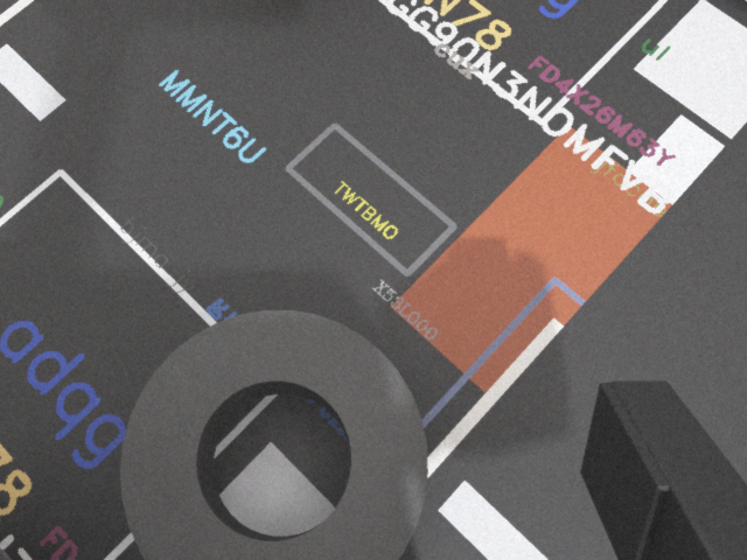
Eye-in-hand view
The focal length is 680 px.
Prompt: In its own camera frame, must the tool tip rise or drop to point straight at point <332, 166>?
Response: up

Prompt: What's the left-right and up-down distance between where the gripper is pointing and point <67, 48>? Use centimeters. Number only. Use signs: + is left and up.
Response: [6.8, 4.1]

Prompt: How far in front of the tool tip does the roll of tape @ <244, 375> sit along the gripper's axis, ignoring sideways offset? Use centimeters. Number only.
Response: 3.1

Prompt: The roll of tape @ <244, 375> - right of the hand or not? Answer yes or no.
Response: No.

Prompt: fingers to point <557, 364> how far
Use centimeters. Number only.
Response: 8.1

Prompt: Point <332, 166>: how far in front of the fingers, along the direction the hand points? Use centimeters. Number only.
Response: 8.7

